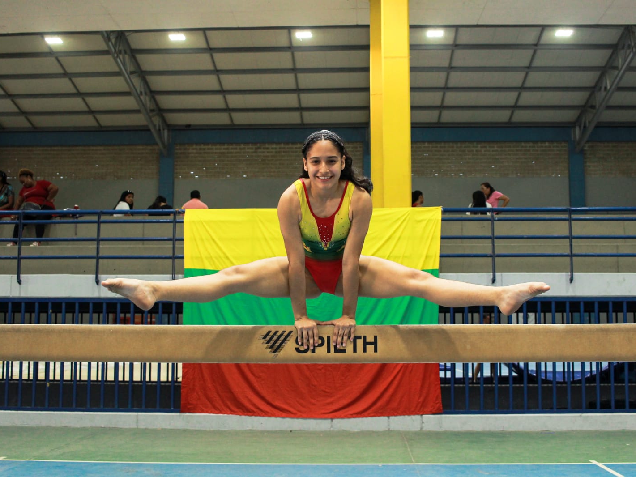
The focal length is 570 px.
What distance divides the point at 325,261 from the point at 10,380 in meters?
6.83

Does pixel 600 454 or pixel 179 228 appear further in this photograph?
pixel 179 228

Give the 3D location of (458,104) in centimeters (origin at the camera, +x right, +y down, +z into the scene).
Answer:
(377, -362, 1532)

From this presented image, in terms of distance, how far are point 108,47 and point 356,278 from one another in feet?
39.0

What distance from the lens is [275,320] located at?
280 inches

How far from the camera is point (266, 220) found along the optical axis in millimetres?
7143

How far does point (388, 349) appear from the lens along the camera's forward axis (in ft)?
9.45

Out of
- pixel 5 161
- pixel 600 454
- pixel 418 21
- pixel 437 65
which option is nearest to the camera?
pixel 600 454

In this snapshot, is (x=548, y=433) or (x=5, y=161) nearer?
(x=548, y=433)

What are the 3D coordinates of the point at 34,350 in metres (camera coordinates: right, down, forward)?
(-1.48, 0.59, 3.03)

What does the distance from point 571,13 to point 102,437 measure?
8.94 meters

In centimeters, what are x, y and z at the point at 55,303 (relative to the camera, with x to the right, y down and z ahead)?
(-396, 98, 875)

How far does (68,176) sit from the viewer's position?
1699cm

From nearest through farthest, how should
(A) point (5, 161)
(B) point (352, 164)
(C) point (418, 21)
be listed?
1. (B) point (352, 164)
2. (C) point (418, 21)
3. (A) point (5, 161)

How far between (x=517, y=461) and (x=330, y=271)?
3851 millimetres

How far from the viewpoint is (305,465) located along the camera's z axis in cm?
570

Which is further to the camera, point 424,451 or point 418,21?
point 418,21

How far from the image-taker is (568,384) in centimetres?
702

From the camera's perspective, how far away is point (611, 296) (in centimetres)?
731

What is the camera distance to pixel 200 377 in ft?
23.8

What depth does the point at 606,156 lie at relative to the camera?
636 inches

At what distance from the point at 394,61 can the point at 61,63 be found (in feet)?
31.8

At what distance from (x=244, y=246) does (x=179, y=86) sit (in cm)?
915
